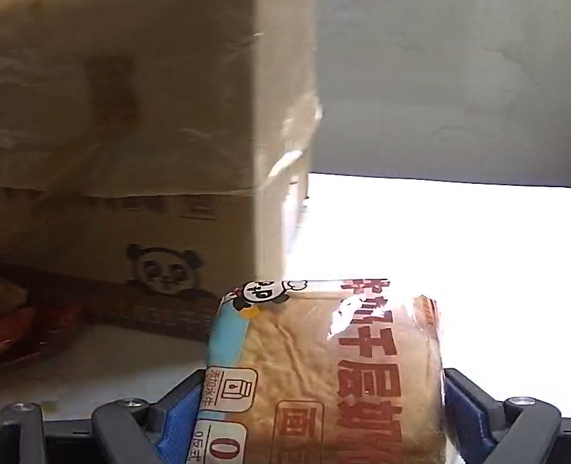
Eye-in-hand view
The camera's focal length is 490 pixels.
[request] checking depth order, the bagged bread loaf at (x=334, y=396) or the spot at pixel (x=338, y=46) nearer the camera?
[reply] the bagged bread loaf at (x=334, y=396)
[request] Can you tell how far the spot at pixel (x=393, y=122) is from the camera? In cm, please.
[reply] roughly 157.1 cm
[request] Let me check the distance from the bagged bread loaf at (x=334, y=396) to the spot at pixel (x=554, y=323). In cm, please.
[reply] roughly 25.9 cm
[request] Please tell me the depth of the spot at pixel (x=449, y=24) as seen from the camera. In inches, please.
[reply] roughly 55.1 in
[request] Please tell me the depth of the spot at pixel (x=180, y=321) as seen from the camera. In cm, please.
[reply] roughly 29.0 cm
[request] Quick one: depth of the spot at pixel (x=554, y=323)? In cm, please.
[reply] roughly 30.2 cm
